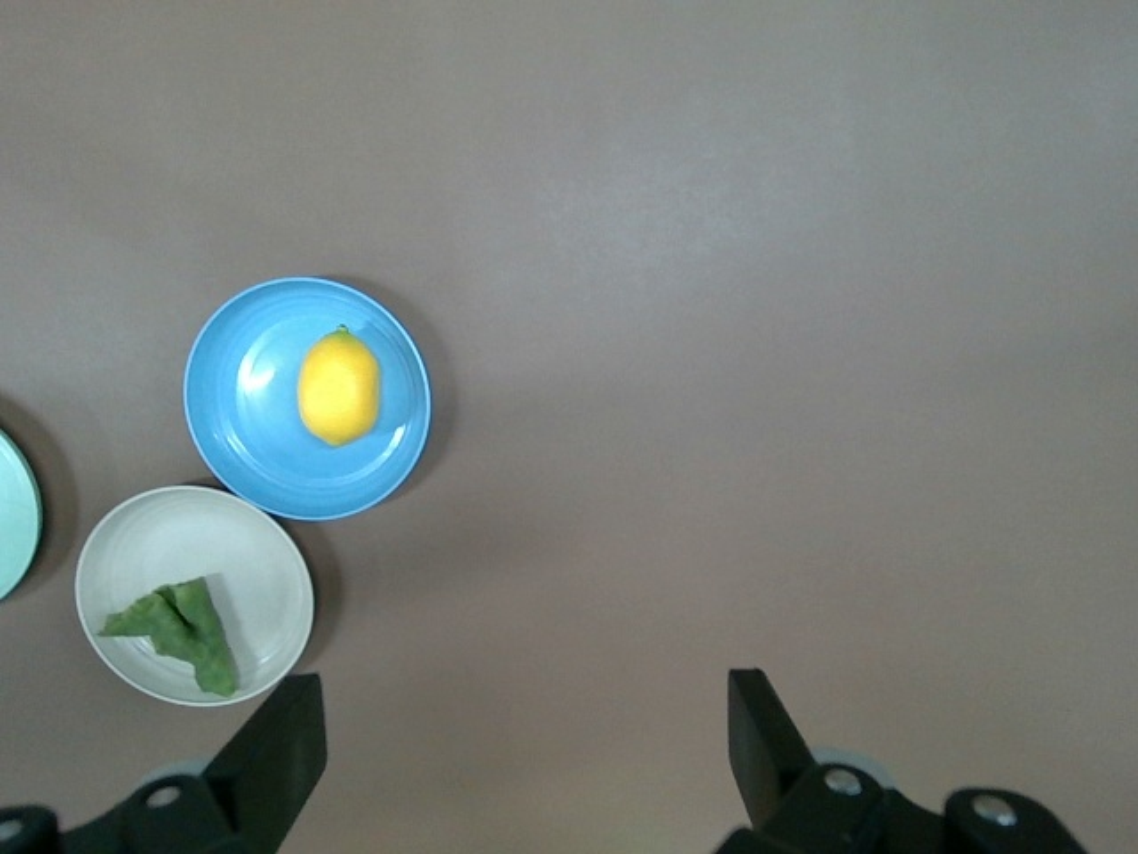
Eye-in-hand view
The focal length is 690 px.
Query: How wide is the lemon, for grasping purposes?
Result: I'd say 6.8 centimeters.
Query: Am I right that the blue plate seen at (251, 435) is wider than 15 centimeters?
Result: yep
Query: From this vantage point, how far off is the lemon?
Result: Roughly 51.5 centimeters.
